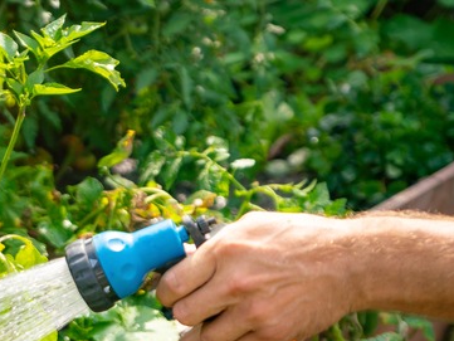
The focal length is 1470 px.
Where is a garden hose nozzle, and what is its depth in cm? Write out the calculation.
Location: (128, 258)
Opposite edges: (74, 282), (214, 220)
Apparent size = √((214 - 74)² + (282 - 220)²) = 153 px
Actual size ≈ 10.5 cm
Distance from the camera = focal length × actual size / apparent size = 1470 × 10.5 / 153 = 100.9 cm
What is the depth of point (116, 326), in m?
1.178
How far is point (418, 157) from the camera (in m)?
1.931
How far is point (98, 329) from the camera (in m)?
1.187
